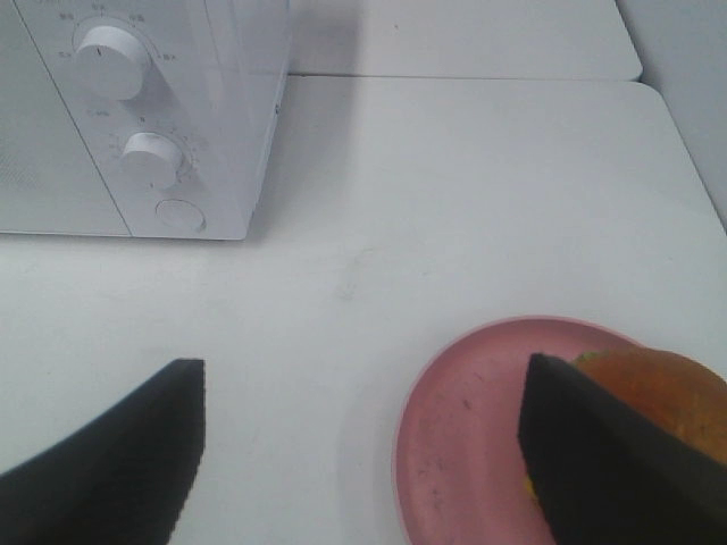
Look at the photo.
Is the burger at column 666, row 391 more in the foreground than pixel column 9, row 84?

yes

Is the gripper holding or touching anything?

It doesn't appear to be holding anything

Are the camera and the round pink plate at column 476, row 433 more than 600 mm apart?

no

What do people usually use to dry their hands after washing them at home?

A towel

How far into the scene is pixel column 514, row 97, counting from the camera?

It's 590 mm away.

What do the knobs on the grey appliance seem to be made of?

They look like they are made of plastic.

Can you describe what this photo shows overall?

A pale tabletop is seen from above, with a round pink plate near the bottom right and a rounded brown item that looks like a toy burger on it. A grey appliance with round knobs stands at the top left. Two dark, blurry gripper fingers reach in from the bottom edge.

how much further is pixel column 384, row 53 than pixel column 299, row 470 from the cam

It's 279 mm deeper.

